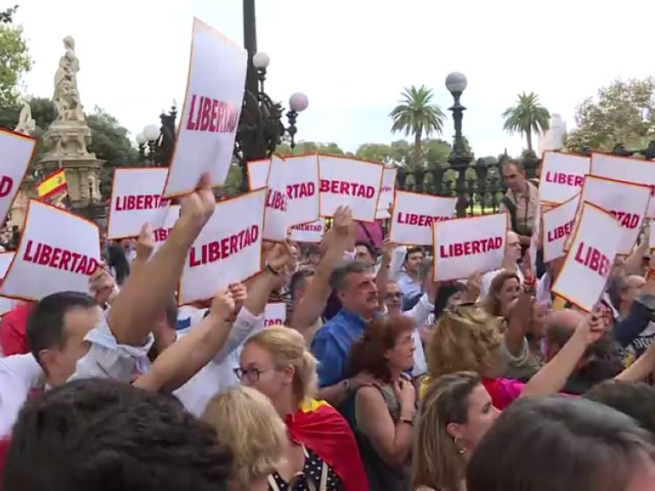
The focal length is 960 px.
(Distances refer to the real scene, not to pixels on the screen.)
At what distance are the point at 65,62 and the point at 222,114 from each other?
31.4 metres

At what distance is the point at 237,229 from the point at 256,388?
38.9 inches

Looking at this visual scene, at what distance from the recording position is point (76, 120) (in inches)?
1284

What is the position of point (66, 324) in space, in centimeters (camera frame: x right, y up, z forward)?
(-98, -29, 355)

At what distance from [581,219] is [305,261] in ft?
18.3

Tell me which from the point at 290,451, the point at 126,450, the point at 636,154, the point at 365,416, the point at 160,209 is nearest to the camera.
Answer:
the point at 126,450

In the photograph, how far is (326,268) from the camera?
5.36m

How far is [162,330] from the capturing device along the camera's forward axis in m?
4.55

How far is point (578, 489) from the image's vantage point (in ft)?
5.48

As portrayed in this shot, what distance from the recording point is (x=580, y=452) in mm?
1700

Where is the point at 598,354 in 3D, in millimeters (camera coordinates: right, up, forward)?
(1246, -503, 4458)

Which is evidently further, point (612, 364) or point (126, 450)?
point (612, 364)

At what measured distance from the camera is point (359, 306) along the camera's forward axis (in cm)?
538

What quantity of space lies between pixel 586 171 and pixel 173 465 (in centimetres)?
782

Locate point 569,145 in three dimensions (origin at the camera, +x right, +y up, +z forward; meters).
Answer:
(8.79, 3.62, 35.13)

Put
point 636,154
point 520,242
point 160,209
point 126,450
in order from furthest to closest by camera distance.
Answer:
point 636,154
point 520,242
point 160,209
point 126,450

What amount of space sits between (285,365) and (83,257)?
1.75m

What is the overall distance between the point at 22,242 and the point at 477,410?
2556mm

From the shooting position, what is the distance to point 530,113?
241ft

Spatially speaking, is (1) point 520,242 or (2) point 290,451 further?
(1) point 520,242

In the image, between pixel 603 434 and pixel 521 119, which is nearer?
pixel 603 434

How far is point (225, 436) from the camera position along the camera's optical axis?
9.43 ft

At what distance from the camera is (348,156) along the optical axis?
7.75m
